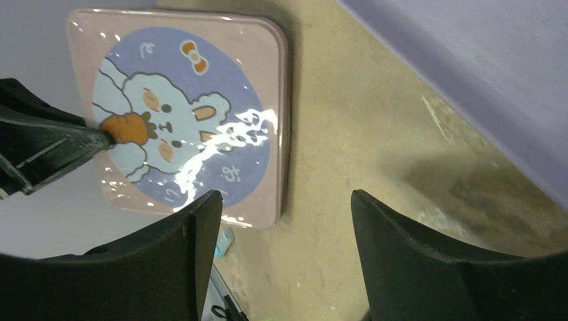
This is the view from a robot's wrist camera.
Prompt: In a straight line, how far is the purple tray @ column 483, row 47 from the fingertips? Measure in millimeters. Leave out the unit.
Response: 103

